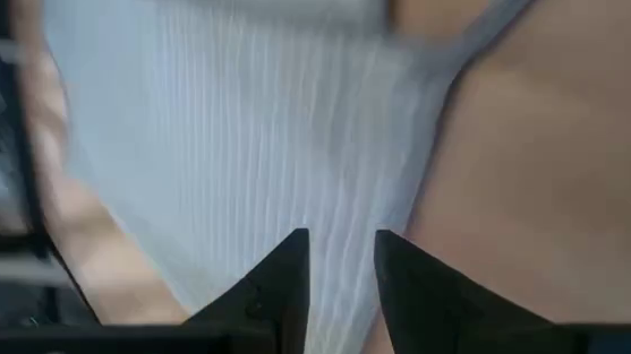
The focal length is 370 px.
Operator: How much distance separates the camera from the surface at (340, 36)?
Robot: 13.2 cm.
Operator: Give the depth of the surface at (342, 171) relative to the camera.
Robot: 14.4 cm.
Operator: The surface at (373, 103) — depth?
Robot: 12.8 cm.
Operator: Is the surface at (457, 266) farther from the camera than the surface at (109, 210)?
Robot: No.
